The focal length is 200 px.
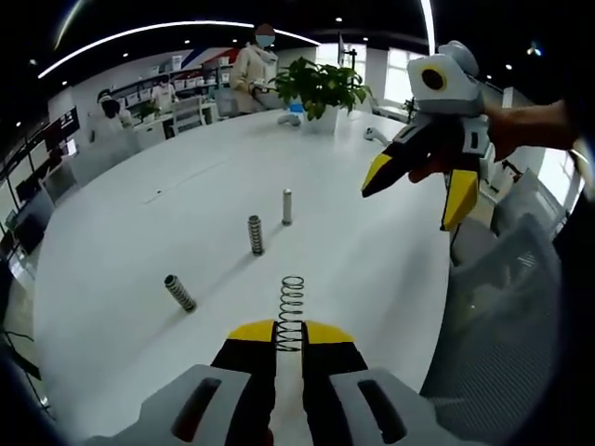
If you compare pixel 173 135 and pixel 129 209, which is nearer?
pixel 129 209

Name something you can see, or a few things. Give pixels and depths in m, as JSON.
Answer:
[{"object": "potted plant", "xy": [321, 88], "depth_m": 0.587}, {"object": "bare pin", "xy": [286, 206], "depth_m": 0.285}]

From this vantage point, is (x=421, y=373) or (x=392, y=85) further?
(x=392, y=85)

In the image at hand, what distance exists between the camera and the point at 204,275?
0.764ft

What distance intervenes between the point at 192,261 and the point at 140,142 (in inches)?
109.96

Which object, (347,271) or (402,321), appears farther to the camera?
(347,271)

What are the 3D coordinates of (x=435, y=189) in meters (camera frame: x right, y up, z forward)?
(0.400, 0.119, 0.433)

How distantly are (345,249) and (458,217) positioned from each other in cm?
18.3

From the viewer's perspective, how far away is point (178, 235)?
0.286m

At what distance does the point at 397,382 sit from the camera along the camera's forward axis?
0.046 meters

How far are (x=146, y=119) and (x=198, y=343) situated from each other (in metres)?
3.636

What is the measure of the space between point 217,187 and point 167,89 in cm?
429.5

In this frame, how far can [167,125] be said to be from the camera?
2.145 meters

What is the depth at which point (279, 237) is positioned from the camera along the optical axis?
28.7cm

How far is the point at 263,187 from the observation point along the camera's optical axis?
0.395 metres

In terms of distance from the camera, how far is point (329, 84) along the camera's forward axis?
562mm

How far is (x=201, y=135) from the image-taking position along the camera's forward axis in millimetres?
785

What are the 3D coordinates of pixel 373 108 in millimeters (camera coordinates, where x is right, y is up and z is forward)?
(1404, 2139, 2710)
